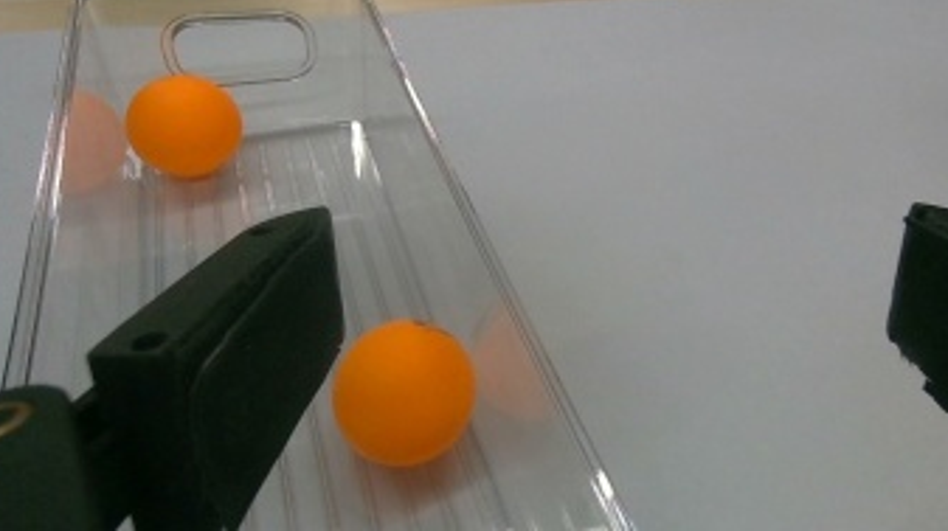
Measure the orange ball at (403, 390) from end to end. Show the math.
Real span ~ 3.8 cm
Endpoints: (403, 321), (403, 464)
Span in pixels = 464 - 321 = 143 px
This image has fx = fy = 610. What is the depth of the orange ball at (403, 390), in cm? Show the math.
Depth = focal length * real span / span in pixels = 610 * 3.8 / 143 = 16.2 cm
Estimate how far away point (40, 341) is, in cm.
12.5
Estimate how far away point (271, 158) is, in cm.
27.3
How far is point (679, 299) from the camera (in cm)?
25.3
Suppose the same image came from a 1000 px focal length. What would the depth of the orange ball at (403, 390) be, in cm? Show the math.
Depth = focal length * real span / span in pixels = 1000 * 3.8 / 143 = 26.6 cm
